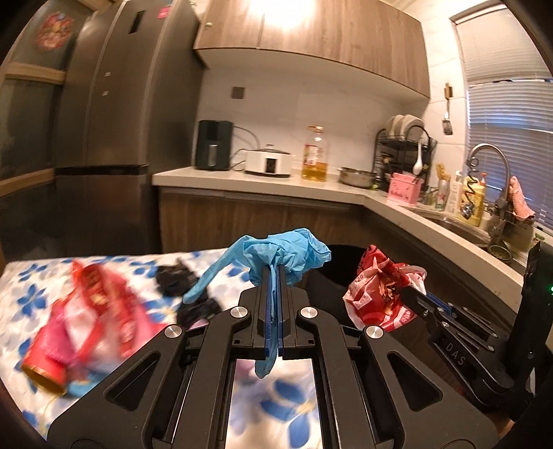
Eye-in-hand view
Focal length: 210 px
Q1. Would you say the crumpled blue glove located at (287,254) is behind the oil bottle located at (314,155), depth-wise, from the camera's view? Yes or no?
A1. no

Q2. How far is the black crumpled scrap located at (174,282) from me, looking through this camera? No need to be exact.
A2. The distance between the lens and the black crumpled scrap located at (174,282) is 13 inches.

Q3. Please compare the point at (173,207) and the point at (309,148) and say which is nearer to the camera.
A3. Of the point at (173,207) and the point at (309,148), the shallower in depth is the point at (173,207).

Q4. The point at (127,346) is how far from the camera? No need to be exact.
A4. The point at (127,346) lies at roughly 6 inches from the camera.

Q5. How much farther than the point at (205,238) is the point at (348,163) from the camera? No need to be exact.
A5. From the viewpoint, the point at (348,163) is farther than the point at (205,238) by approximately 19 inches.

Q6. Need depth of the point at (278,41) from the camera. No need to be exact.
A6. Measured from the camera, the point at (278,41) is 33 inches away.

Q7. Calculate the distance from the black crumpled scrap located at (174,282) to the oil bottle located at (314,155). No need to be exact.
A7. Going straight from the black crumpled scrap located at (174,282) to the oil bottle located at (314,155) covers 42 inches.

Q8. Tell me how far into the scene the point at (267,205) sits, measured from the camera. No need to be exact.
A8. Along the camera's viewing axis, the point at (267,205) is 36 inches out.

